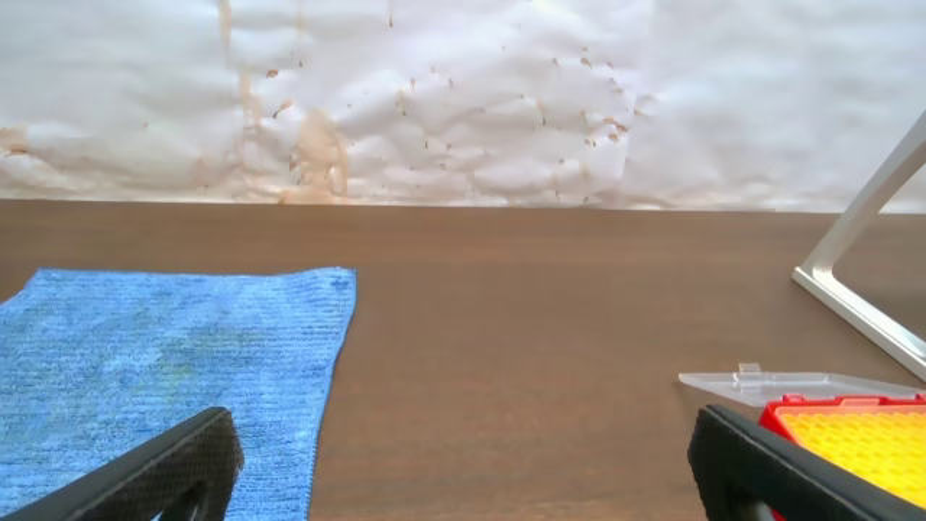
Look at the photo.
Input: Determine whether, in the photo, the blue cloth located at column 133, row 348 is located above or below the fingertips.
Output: above
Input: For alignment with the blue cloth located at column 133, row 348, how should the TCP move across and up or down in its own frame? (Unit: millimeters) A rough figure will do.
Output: 259 mm to the left, 144 mm down
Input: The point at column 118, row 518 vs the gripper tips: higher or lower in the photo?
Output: lower
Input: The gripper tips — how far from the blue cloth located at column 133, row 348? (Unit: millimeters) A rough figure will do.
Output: 359 mm
